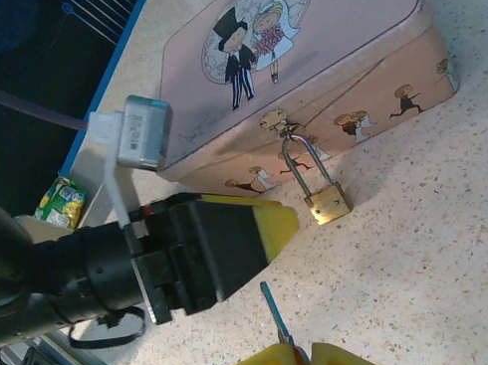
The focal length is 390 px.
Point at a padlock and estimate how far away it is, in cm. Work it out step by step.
Pixel: (328, 203)
Edges: (285, 132), (337, 217)
Span in pixels = √((337 - 285)² + (217 - 132)²) = 100 px
Actual span ≈ 7.7 cm
Depth = focal length · actual span / span in pixels = 390 · 7.7 / 100 = 30.0 cm
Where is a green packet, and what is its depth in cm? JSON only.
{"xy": [60, 208], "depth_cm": 57.0}
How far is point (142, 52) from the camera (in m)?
0.66
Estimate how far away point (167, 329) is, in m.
0.38
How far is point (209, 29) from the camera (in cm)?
36.0
